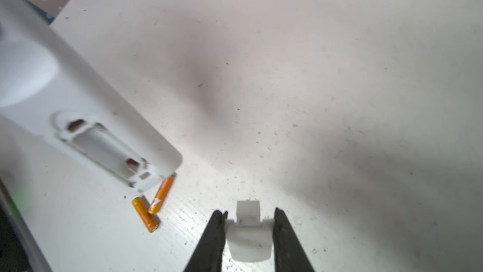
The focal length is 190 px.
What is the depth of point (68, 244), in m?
0.245
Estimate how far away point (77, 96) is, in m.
0.106
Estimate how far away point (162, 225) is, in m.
0.220
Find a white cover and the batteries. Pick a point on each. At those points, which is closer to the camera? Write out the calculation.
White cover: at (249, 240), depth ≈ 9.5 cm
Batteries: at (160, 194), depth ≈ 22.4 cm
Compare the depths: 9.5 < 22.4
Closer: white cover
